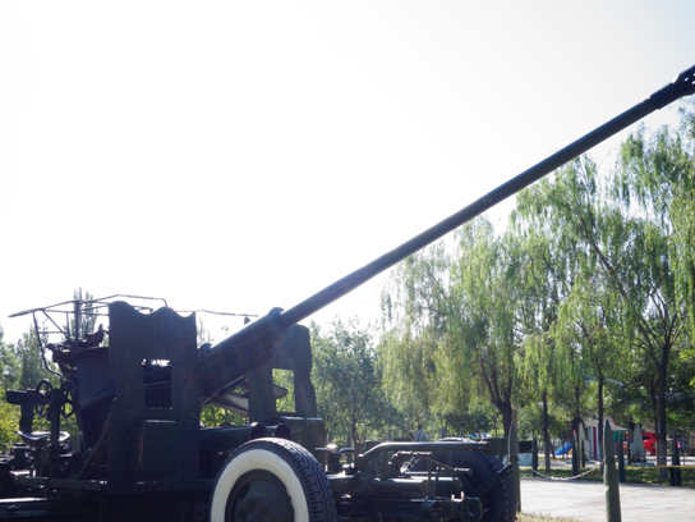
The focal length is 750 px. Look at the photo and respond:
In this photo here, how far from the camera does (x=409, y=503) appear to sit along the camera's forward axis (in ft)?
18.1

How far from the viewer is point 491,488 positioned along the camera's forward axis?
637cm

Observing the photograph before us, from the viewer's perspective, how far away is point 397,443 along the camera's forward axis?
627cm

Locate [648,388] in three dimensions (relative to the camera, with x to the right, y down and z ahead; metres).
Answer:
(12.88, 5.45, 31.67)

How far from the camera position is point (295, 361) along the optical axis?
759 cm

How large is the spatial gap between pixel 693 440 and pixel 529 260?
47.1m

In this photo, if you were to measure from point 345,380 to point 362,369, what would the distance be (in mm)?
1240

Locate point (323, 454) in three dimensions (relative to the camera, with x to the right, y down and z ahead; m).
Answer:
(-0.21, 1.76, 6.72)

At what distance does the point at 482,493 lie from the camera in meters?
6.35

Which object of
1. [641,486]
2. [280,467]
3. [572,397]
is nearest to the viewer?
[280,467]

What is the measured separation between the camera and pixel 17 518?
613 centimetres

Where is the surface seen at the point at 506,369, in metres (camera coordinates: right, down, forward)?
(5.81, 3.95, 27.07)

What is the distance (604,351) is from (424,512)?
69.1 feet

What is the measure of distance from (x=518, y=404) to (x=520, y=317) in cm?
671

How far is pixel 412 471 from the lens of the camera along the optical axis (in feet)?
22.9

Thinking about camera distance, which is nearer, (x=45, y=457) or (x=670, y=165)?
(x=45, y=457)

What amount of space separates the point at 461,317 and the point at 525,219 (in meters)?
4.21

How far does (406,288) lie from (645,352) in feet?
29.4

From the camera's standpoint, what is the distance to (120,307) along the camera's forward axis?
640 centimetres

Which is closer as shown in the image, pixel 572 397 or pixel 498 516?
pixel 498 516

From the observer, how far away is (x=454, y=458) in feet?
21.7

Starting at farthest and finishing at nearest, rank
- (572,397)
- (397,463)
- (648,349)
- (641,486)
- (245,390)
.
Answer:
(572,397) → (648,349) → (641,486) → (245,390) → (397,463)

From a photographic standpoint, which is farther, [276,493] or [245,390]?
[245,390]
